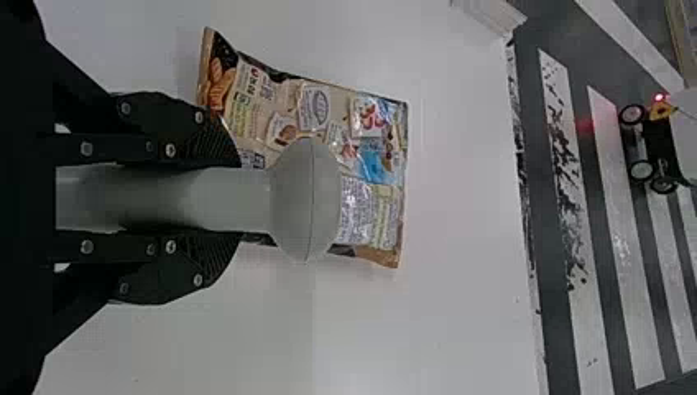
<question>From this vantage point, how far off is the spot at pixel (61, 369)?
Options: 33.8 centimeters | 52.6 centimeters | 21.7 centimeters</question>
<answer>21.7 centimeters</answer>
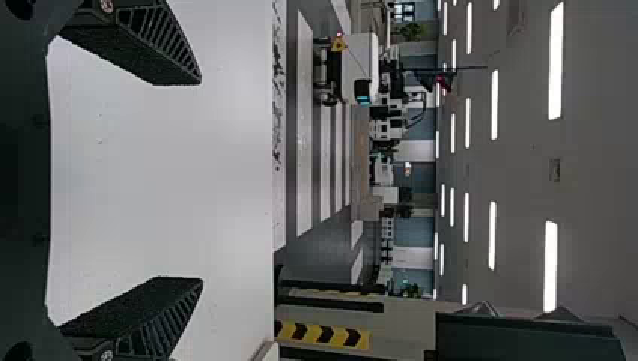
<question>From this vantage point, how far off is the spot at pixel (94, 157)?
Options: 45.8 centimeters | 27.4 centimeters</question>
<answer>27.4 centimeters</answer>
